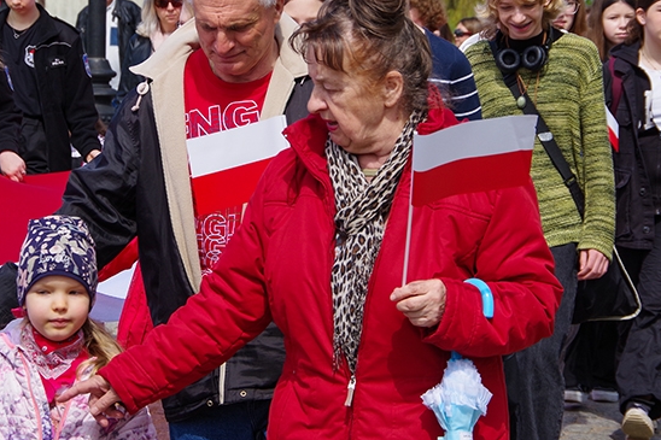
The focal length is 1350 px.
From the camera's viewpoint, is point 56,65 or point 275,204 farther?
point 56,65

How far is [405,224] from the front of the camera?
10.6ft

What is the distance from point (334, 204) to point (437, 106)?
0.39m

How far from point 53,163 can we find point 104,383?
4632 mm

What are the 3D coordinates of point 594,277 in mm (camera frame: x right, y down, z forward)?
(1129, 248, 5864)

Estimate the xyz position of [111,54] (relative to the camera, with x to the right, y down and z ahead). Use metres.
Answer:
(-2.52, -1.90, 15.42)

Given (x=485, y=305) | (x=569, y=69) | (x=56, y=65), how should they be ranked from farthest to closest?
(x=56, y=65), (x=569, y=69), (x=485, y=305)

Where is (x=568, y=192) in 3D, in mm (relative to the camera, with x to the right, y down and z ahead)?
(1011, -118, 5795)

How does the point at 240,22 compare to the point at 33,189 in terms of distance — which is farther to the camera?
the point at 33,189

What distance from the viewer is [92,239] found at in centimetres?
407

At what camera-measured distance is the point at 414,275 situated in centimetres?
318

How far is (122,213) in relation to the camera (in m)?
4.23

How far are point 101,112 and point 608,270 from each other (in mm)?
7220

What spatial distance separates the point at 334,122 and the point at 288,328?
1.70ft

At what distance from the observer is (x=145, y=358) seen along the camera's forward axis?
3.46 meters

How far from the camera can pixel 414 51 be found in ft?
11.1

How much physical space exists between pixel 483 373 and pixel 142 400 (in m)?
0.88

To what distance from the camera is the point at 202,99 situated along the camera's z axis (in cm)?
424

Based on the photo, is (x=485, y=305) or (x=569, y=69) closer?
(x=485, y=305)

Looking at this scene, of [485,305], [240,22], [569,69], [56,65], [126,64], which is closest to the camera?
[485,305]

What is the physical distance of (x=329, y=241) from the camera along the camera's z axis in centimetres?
327

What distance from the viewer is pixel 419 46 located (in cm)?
340

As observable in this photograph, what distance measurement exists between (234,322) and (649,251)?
15.1 ft
